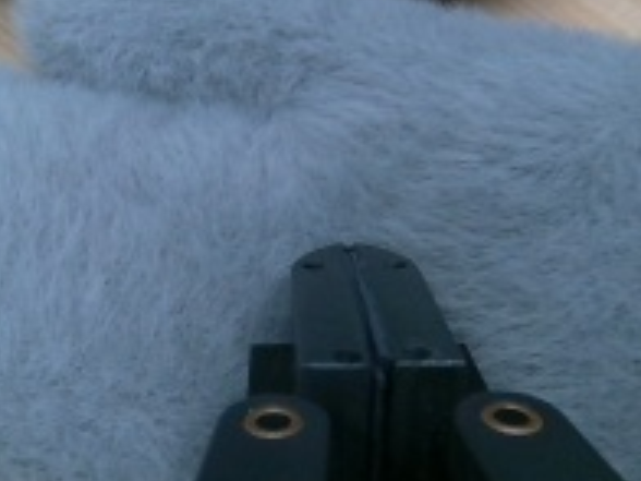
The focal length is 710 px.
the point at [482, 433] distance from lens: 0.068 metres
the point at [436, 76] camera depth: 0.105 metres
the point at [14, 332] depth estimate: 0.091 metres
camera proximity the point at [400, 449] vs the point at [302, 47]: the point at [400, 449]
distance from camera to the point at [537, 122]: 0.100 metres
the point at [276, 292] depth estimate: 0.100 metres
